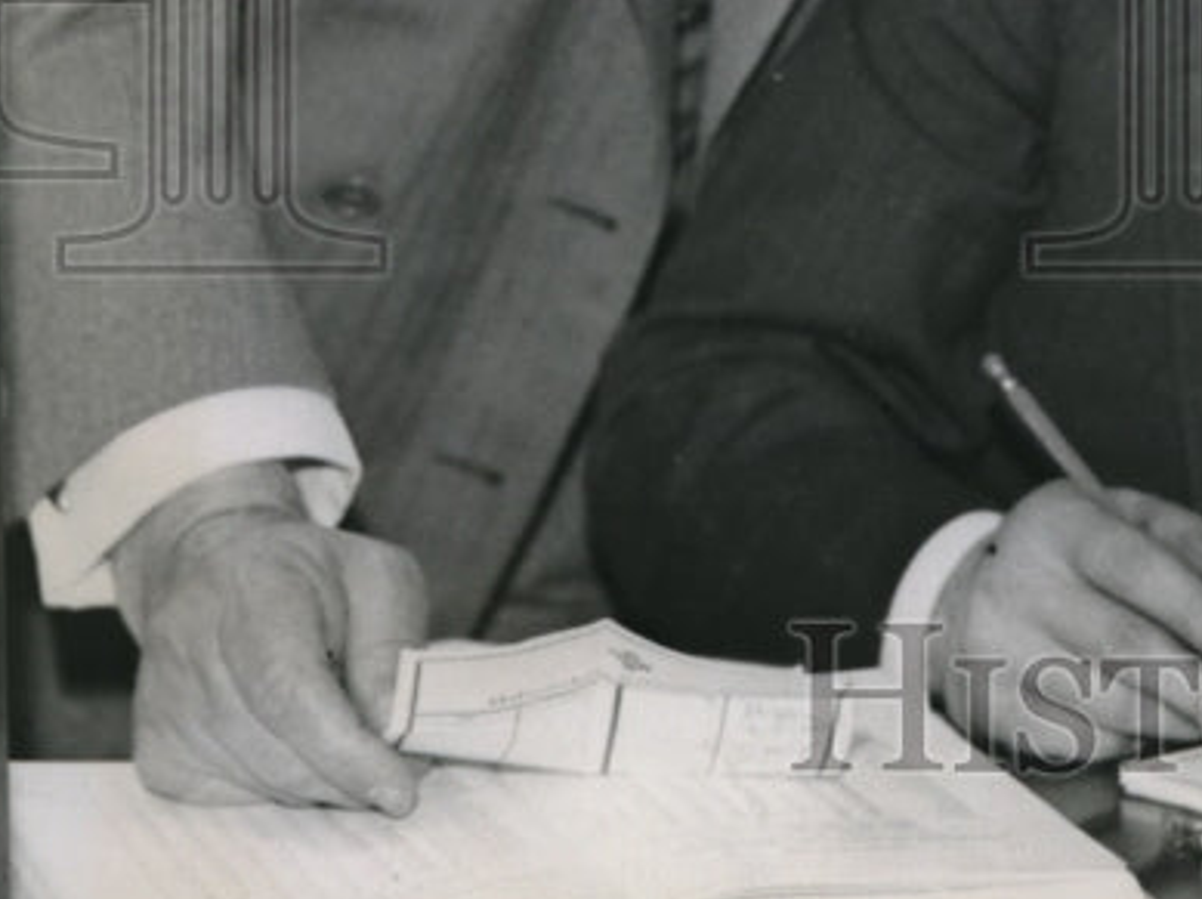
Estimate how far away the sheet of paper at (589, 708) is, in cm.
249.9
